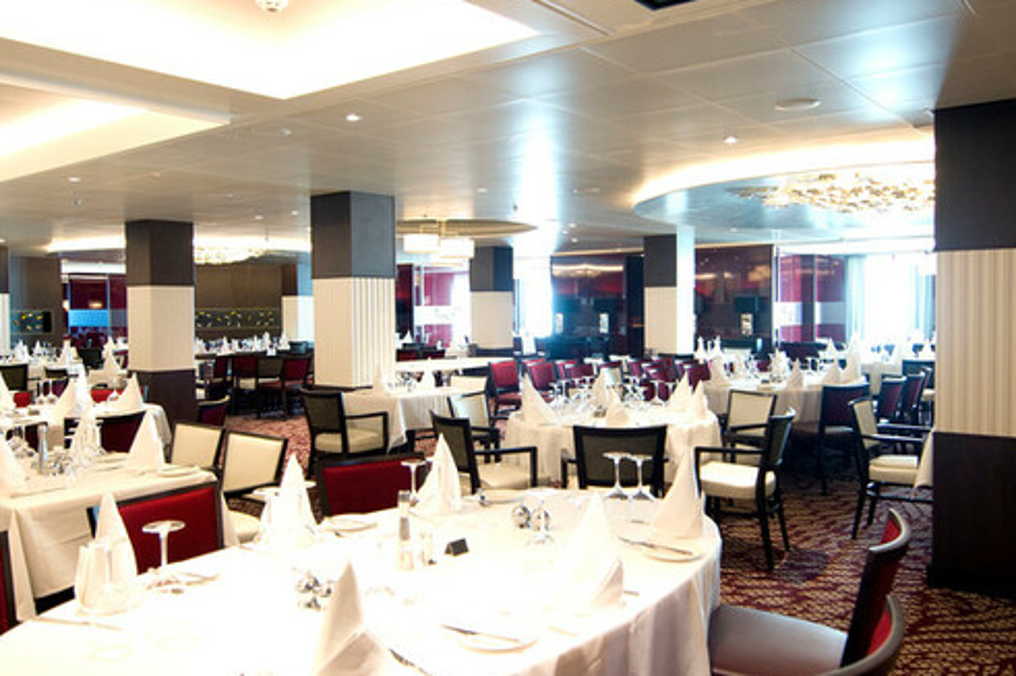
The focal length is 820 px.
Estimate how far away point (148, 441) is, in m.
3.675
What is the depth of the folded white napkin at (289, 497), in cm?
246.3
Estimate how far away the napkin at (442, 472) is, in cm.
278.3
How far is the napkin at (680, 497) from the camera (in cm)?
255.1
